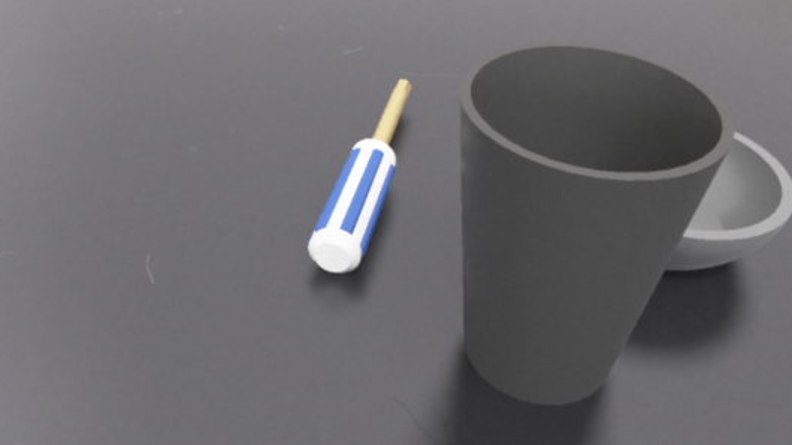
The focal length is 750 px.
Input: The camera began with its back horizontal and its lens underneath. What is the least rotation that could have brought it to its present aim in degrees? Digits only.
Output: 51
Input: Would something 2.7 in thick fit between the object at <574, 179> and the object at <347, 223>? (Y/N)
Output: N.
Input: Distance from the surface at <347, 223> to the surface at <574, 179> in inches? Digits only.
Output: 4.6
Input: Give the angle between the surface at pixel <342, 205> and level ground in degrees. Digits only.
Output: 8
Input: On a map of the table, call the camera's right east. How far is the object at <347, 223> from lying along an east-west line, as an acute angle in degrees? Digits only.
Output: 78
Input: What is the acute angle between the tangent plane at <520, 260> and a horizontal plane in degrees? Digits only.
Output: 84
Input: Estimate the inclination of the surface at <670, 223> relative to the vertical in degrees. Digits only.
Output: 7
